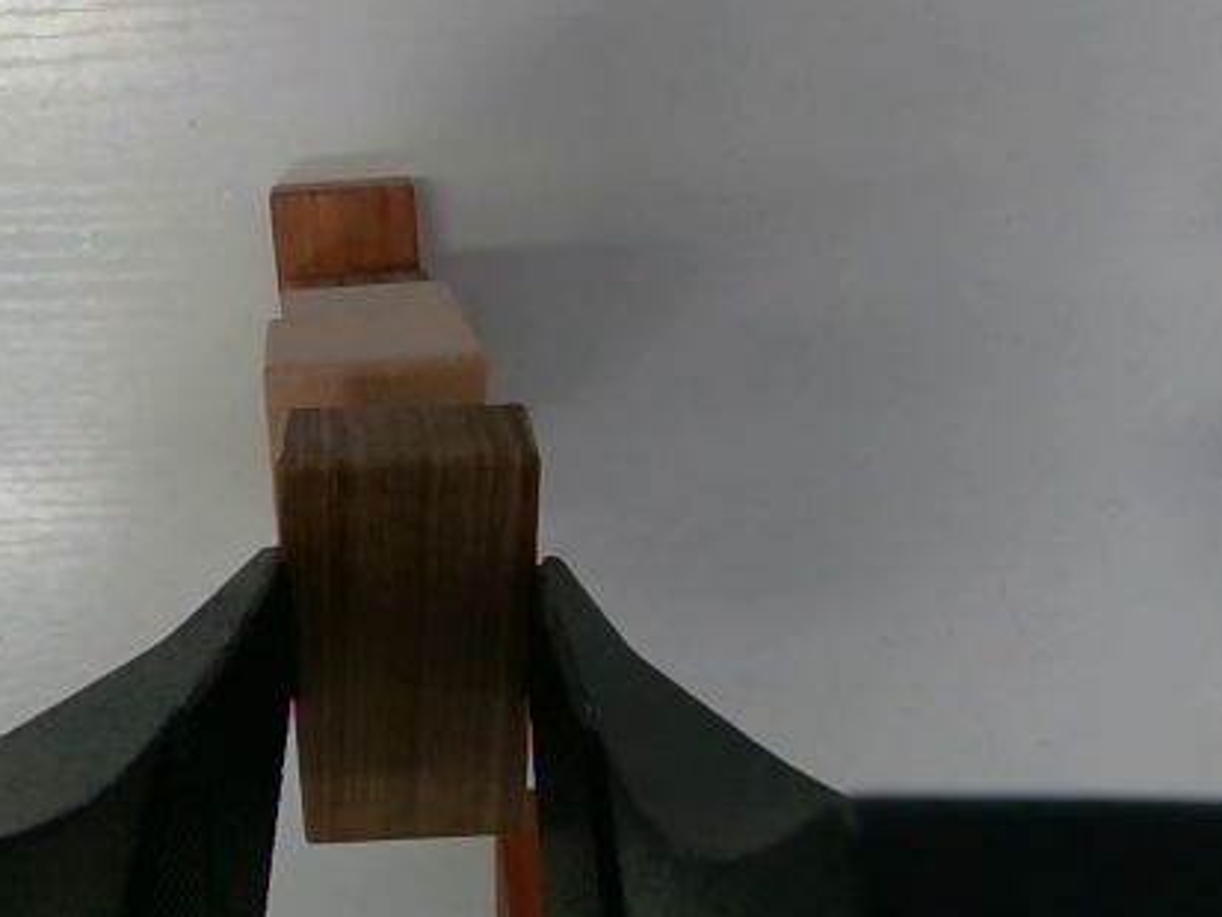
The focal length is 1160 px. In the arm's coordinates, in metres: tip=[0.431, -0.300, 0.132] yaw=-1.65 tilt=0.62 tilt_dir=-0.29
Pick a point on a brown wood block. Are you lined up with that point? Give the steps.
Brown wood block: pixel (406, 504)
Going straight down, the gripper lands at: (411, 567)
Offset right in the picture: about -0.001 m
Offset up in the picture: about 0.012 m
Picture right, in the arm's axes = (cos(yaw), sin(yaw)) = (cos(-1.65), sin(-1.65)) = (-0.079, -0.997)
Picture up, in the arm's axes = (-sin(yaw), cos(yaw)) = (0.997, -0.079)
Move = offset right * picture right + offset up * picture up = -0.001 * (-0.079, -0.997) + 0.012 * (0.997, -0.079) = (0.012, 0.000) m
Target = tip + move = (0.431, -0.300) + (0.012, 0.000) = (0.443, -0.300) m
Distance to move = sqrt(0.012^2 + 0.000^2) = 0.012 m
Lined up (within 0.02 m)? 0.012 < 0.02, so yes
